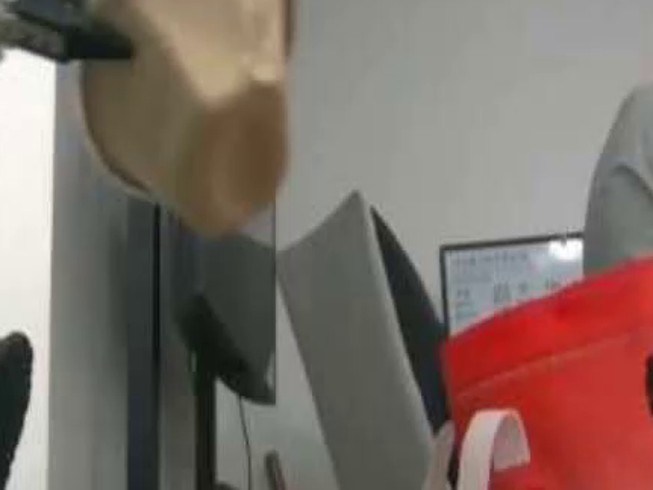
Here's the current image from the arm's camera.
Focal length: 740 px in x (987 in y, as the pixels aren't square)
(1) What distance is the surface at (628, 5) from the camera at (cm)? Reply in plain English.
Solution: The surface at (628, 5) appears at a camera distance of 313 cm.
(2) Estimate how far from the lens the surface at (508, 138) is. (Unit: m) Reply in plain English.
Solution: The distance from the camera to the surface at (508, 138) is 3.07 m.
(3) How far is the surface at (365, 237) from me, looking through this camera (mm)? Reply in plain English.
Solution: Seen from the camera, the surface at (365, 237) lies at a depth of 1791 mm.
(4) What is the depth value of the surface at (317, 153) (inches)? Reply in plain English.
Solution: The surface at (317, 153) sits 125 in from the camera.
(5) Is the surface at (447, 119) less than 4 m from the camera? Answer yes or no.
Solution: Yes
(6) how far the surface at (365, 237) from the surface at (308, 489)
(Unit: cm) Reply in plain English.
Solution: Measured point to point, the surface at (365, 237) and the surface at (308, 489) are 142 cm apart.
